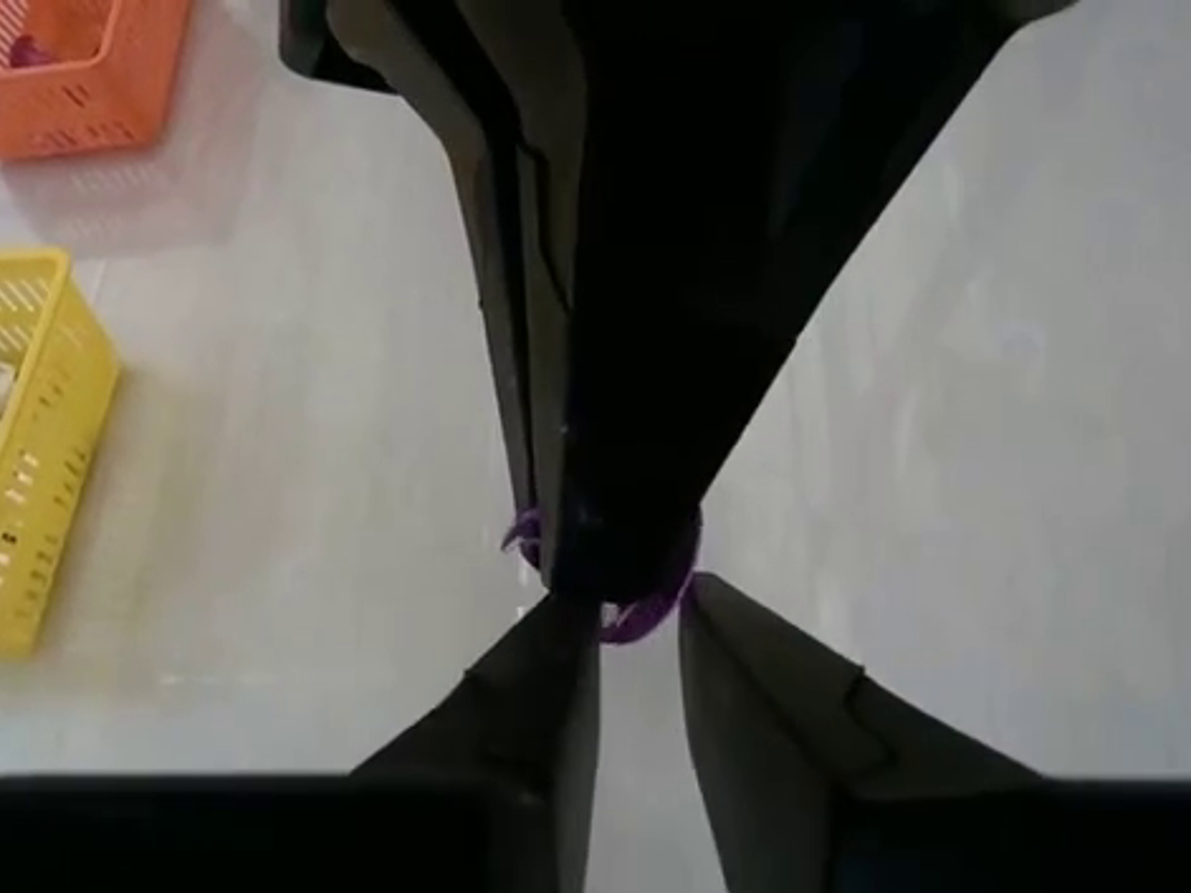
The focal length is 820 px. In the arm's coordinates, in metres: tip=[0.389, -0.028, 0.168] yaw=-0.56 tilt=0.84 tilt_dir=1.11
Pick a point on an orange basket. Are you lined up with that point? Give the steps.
Orange basket: pixel (36, 77)
Going straight down, the gripper lands at: (639, 605)
Offset right in the picture ≈ -0.245 m
Offset up in the picture ≈ 0.271 m
Picture right, in the arm's axes = (cos(yaw), sin(yaw)) = (cos(-0.56), sin(-0.56)) = (0.847, -0.531)
Picture up, in the arm's axes = (-sin(yaw), cos(yaw)) = (0.531, 0.847)
Move = offset right * picture right + offset up * picture up = -0.245 * (0.847, -0.531) + 0.271 * (0.531, 0.847) = (-0.064, 0.360) m
Target = tip + move = (0.389, -0.028) + (-0.064, 0.360) = (0.325, 0.332) m
Distance to move = sqrt((-0.064)^2 + 0.360^2) = 0.366 m
Lined up (within 0.02 m)? 0.366 >= 0.02, so no
